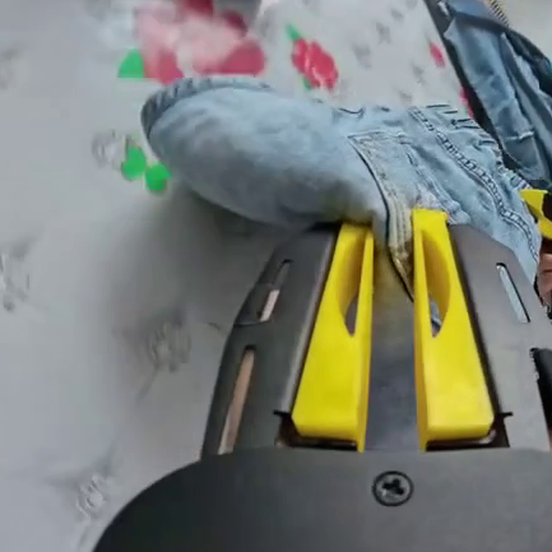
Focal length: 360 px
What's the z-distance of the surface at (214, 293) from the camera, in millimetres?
I'd estimate 287 mm.
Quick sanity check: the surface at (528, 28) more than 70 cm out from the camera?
yes
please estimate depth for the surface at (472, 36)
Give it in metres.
That's 0.654 m.
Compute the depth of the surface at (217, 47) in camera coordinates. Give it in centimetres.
31.4 cm.
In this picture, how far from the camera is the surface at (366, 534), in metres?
It's about 0.046 m away.
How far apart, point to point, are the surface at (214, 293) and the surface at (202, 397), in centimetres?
Looks like 7.8 cm.
